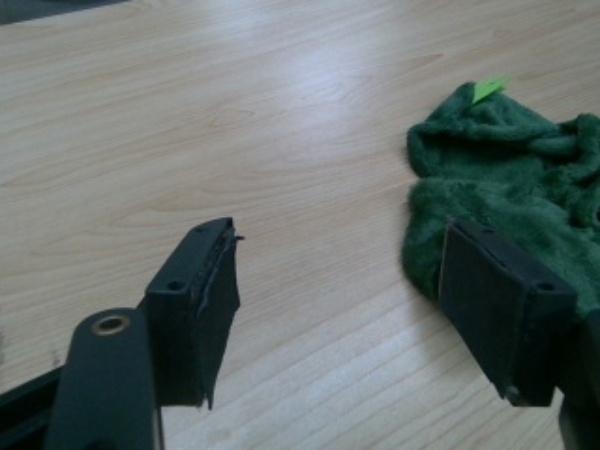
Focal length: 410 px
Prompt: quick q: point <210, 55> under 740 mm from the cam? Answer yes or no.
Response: yes

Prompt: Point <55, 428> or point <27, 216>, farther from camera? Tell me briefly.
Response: Point <27, 216> sits farther back.

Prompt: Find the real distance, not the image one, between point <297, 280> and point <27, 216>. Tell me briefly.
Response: My estimate is 152 mm.

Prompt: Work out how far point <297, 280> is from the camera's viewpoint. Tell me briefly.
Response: Roughly 206 mm from the viewpoint.

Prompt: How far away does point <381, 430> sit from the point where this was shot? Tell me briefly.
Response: Point <381, 430> sits about 167 mm away.

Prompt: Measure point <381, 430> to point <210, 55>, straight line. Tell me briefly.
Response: About 283 mm apart.

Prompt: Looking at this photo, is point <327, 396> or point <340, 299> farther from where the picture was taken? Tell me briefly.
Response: That would be point <340, 299>.

